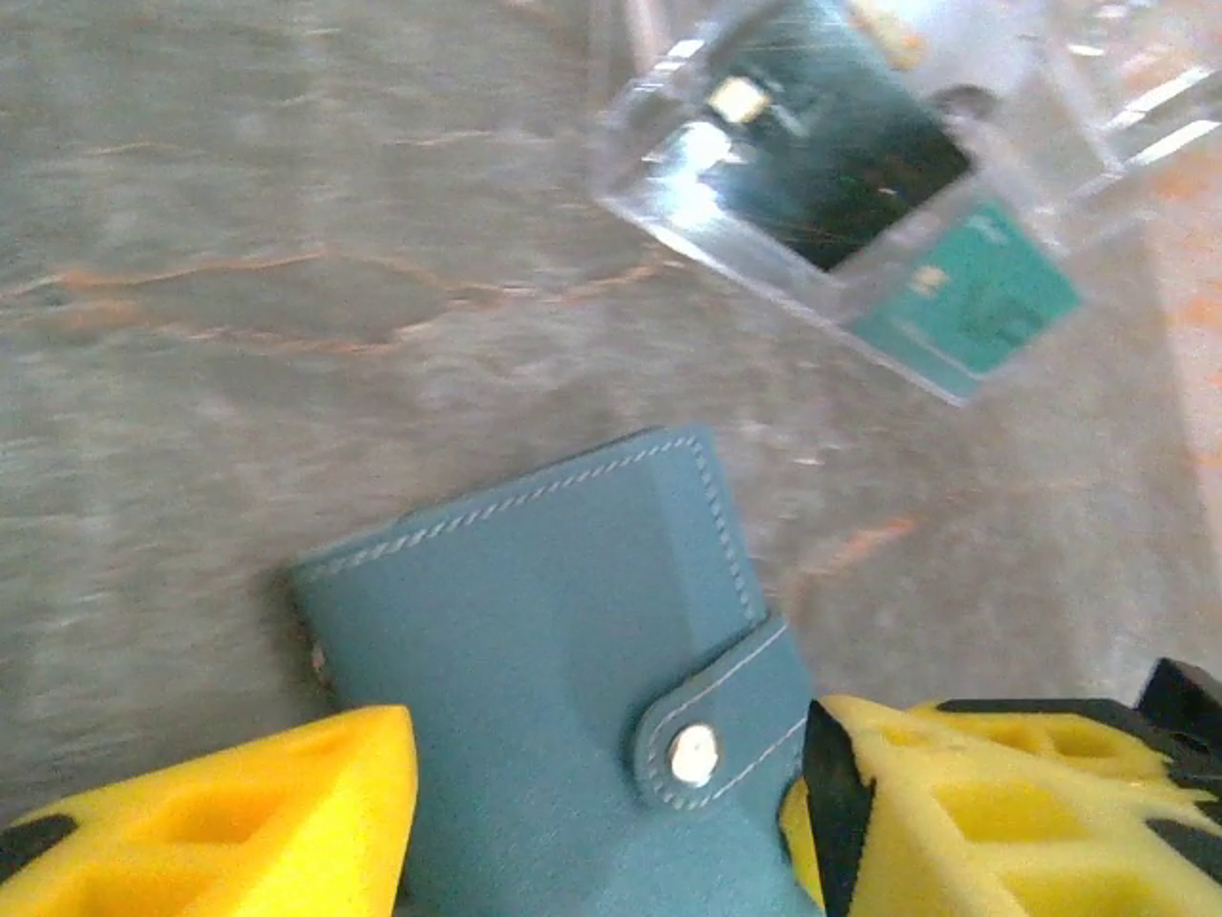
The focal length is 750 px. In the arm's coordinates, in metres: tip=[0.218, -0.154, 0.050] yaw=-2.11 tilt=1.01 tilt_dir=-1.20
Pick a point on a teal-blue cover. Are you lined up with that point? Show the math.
Teal-blue cover: pixel (566, 616)
Where the gripper would land if lowered straight down: (500, 730)
Offset right in the picture ~ 0.009 m
Offset up in the picture ~ 0.017 m
Picture right, in the arm's axes = (cos(yaw), sin(yaw)) = (cos(-2.11), sin(-2.11)) = (-0.513, -0.858)
Picture up, in the arm's axes = (-sin(yaw), cos(yaw)) = (0.858, -0.513)
Move = offset right * picture right + offset up * picture up = 0.009 * (-0.513, -0.858) + 0.017 * (0.858, -0.513) = (0.010, -0.016) m
New position = tip + move = (0.218, -0.154) + (0.010, -0.016) = (0.228, -0.170) m
Distance to move = sqrt(0.010**2 + (-0.016)**2) = 0.019 m
Lined up (within 0.02 m)? 0.019 < 0.02, so yes
